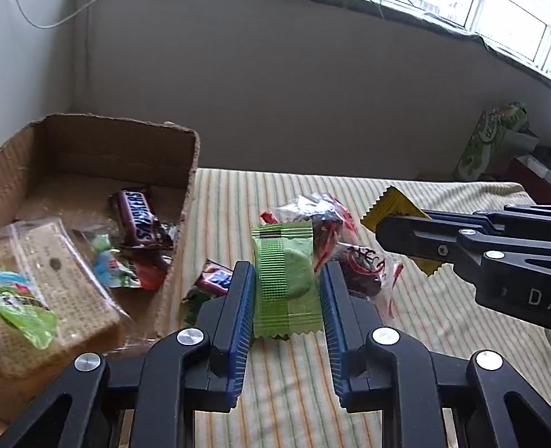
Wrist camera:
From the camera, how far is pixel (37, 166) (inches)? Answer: Depth: 11 inches.
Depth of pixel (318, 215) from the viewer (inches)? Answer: Looks like 12 inches.
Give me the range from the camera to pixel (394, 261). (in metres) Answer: I'd estimate 0.30 metres.
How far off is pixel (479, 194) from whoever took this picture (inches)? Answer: Looks like 17 inches.
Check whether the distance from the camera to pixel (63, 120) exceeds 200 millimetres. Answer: Yep.
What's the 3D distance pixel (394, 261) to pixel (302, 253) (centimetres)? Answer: Somewhere around 20 centimetres.
